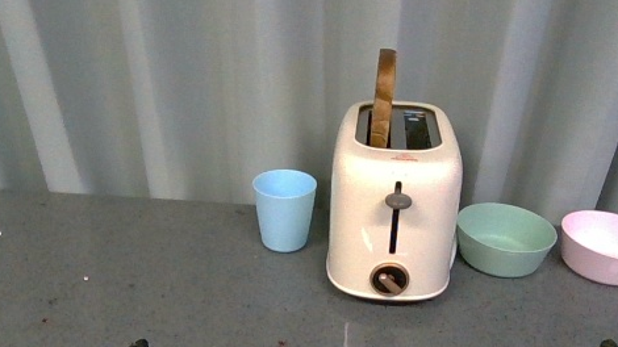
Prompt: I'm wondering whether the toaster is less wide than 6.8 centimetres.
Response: no

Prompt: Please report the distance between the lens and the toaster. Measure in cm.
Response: 49.0 centimetres

